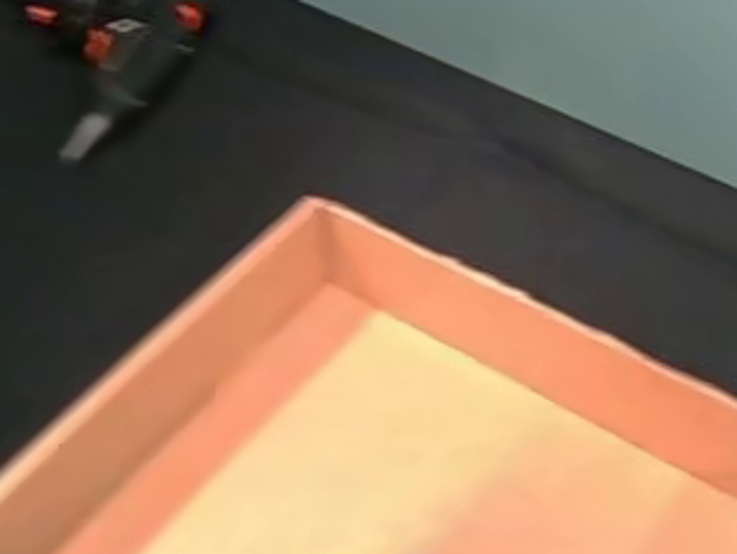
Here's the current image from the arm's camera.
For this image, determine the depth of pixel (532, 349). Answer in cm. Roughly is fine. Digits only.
32
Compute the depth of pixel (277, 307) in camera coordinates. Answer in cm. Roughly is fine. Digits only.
34
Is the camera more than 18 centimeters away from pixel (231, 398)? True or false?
true
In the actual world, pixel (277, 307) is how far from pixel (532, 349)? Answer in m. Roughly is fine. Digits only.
0.09
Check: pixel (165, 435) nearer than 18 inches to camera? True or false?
true
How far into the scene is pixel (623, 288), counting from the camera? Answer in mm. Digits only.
363
